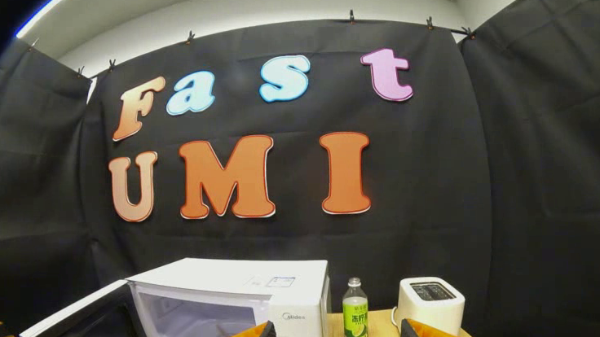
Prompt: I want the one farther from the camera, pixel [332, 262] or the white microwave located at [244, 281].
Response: Pixel [332, 262].

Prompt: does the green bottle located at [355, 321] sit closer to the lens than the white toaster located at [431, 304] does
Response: Nope.

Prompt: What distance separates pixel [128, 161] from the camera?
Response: 38.0 in.

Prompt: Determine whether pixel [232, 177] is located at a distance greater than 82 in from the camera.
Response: Nope.

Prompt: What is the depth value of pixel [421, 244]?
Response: 30.5 in.

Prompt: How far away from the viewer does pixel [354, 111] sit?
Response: 35.6 in.

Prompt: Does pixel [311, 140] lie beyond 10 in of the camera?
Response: Yep.

